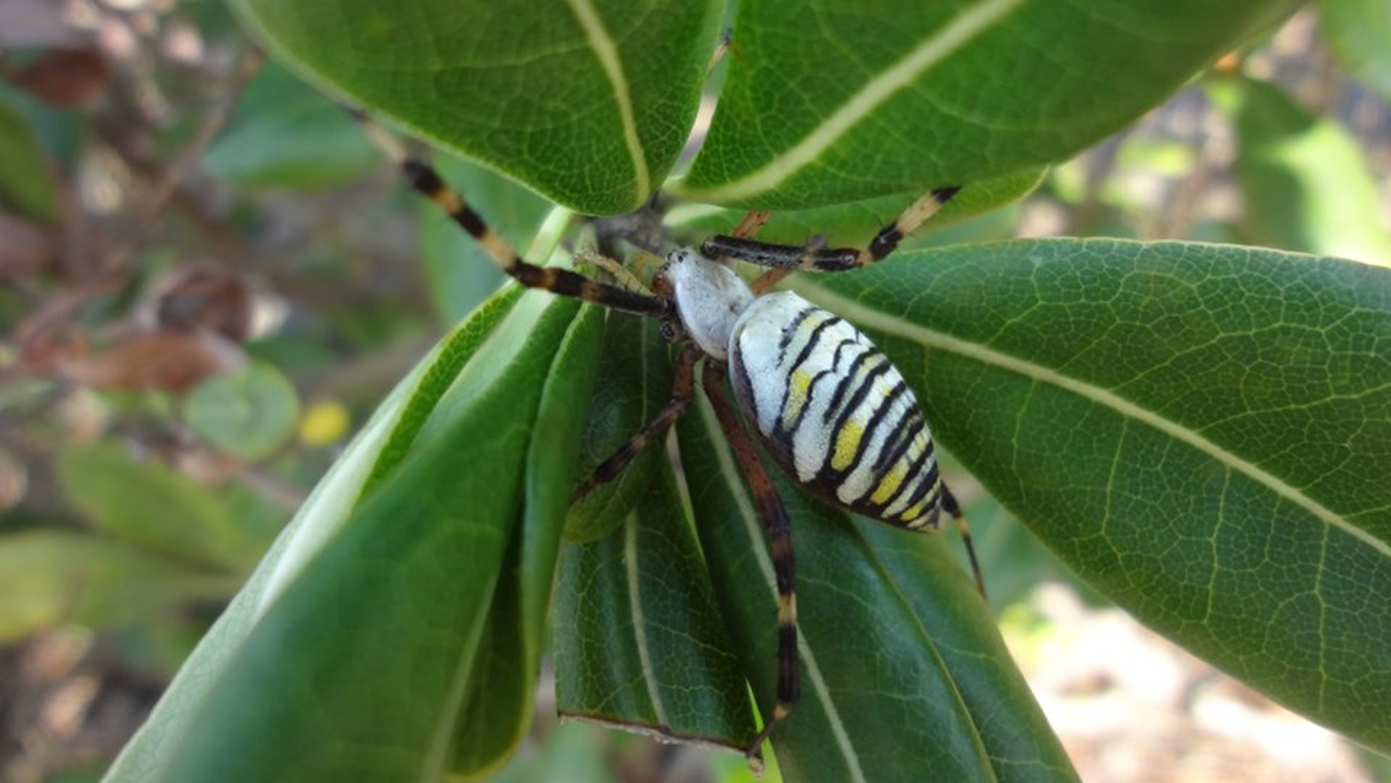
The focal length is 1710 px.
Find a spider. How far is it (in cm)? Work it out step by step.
Location: (771, 380)
Endpoints: (349, 110), (984, 589)
Size in the image = sqrt((984 - 349)^2 + (589 - 110)^2) = 795 px
True size: about 3.9 cm
Distance from the camera = focal length * true size / size in the image = 1710 * 3.9 / 795 = 8.4 cm
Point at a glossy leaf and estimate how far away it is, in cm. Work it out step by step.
Location: (862, 213)
Endpoints: (671, 222), (1039, 181)
Size in the image = sqrt((1039 - 671)^2 + (222 - 181)^2) = 370 px
True size: about 1.9 cm
Distance from the camera = focal length * true size / size in the image = 1710 * 1.9 / 370 = 8.8 cm
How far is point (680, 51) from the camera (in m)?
0.065
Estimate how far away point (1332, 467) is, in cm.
7.5
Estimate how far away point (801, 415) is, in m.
0.087
